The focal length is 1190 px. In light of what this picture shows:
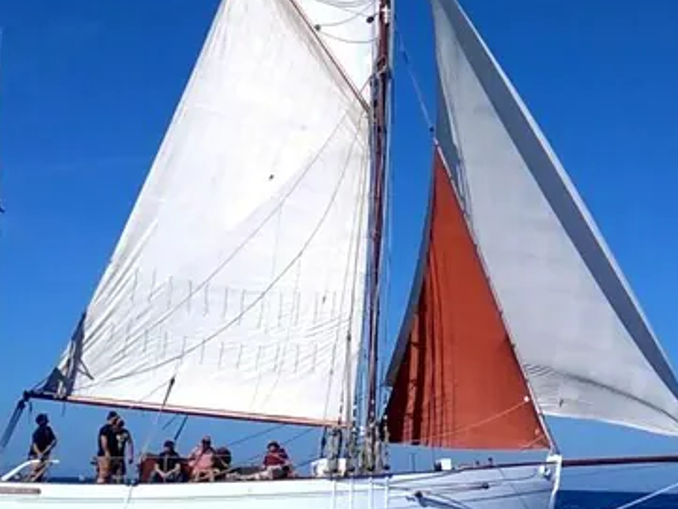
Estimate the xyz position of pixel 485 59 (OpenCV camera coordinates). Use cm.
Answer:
(375, -500, 3025)

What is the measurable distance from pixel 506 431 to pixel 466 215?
5.46 m

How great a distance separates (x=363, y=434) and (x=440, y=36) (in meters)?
10.5

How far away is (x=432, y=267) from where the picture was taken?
30.3m

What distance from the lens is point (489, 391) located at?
29450 mm

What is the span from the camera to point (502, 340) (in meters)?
29.2

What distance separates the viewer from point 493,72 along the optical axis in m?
30.2

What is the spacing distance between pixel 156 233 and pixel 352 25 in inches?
311

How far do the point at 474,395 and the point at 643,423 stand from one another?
409cm

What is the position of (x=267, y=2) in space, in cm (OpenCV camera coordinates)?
(-199, -701, 3285)

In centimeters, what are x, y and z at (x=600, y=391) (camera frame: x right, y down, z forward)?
(631, 331, 2894)

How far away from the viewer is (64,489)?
3046 centimetres

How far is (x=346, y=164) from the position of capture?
32.4 m

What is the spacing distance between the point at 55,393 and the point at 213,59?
32.9ft

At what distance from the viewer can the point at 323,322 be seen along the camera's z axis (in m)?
31.9

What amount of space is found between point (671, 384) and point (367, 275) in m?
8.23

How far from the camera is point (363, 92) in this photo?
1278 inches

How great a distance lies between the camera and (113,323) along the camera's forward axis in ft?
106
